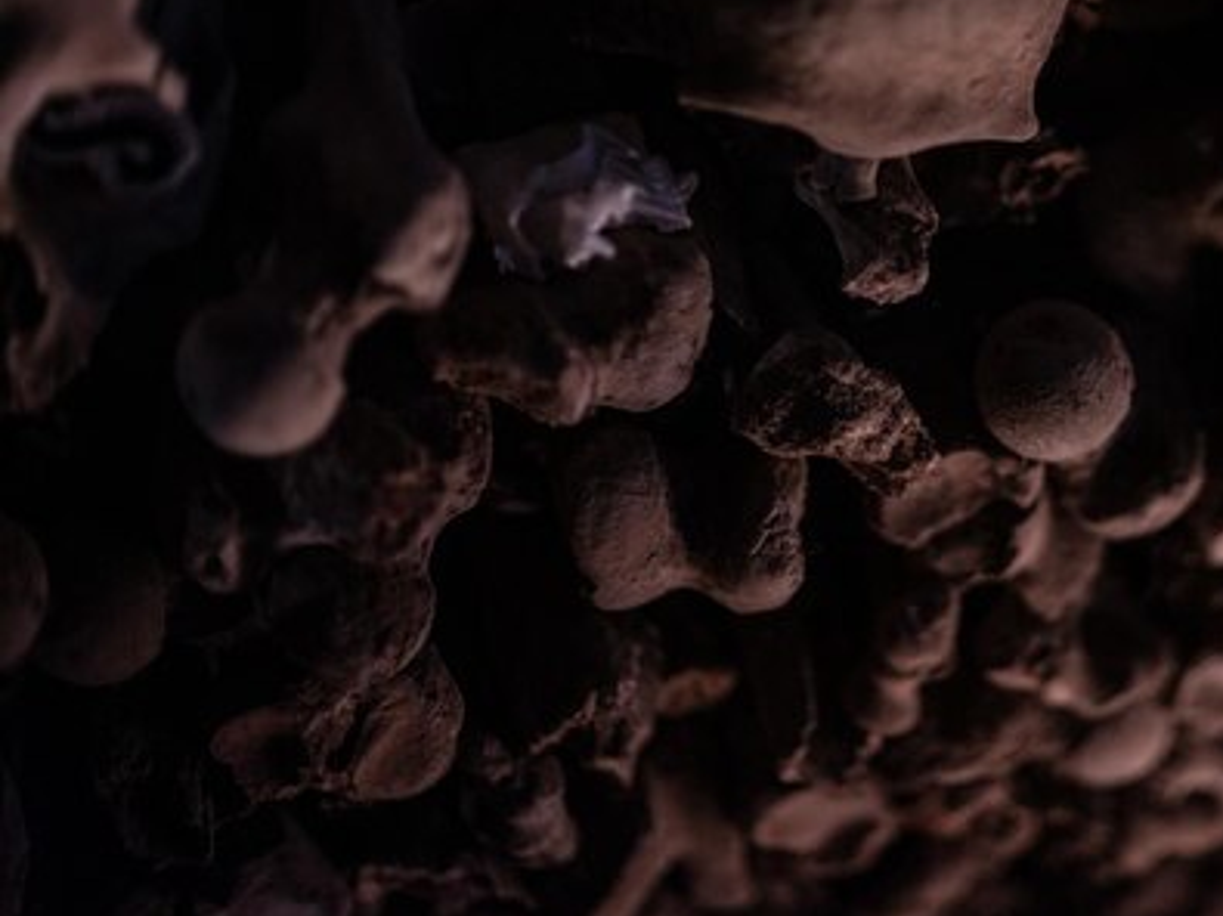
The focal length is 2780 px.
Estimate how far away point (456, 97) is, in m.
0.796
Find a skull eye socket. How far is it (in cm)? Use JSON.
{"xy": [106, 143], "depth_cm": 72.4}
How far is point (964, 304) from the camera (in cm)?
89.5
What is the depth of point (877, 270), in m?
0.814
